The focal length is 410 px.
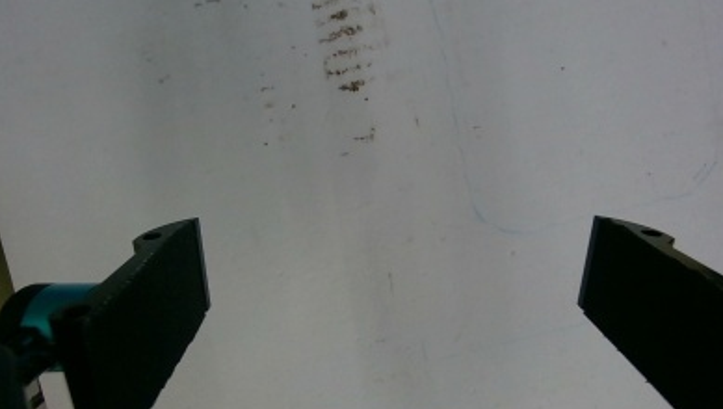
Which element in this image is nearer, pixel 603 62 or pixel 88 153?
pixel 88 153

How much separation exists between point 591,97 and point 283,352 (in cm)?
26.6

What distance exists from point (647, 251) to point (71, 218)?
0.969ft

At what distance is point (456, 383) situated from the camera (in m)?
0.28

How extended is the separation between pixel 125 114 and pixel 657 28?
0.35 m

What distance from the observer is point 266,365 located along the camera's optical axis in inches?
10.47

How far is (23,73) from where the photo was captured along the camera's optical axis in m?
0.24

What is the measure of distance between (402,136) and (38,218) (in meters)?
0.24

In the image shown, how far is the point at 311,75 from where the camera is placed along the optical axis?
25.7 centimetres

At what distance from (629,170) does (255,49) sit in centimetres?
25.9

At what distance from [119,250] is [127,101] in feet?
0.31

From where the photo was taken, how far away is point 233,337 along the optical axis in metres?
0.26

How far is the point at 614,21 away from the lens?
10.67 inches

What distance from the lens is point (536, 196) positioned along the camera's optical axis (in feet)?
0.90

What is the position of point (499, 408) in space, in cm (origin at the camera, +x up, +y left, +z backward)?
(-14.0, -9.5, -27.9)

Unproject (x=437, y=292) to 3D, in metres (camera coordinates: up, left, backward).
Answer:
(-0.059, -0.051, -0.272)

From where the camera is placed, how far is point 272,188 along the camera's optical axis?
0.26 metres

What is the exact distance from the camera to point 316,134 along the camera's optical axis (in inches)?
10.22

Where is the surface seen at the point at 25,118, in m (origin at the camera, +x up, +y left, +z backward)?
(0.054, 0.211, -0.245)
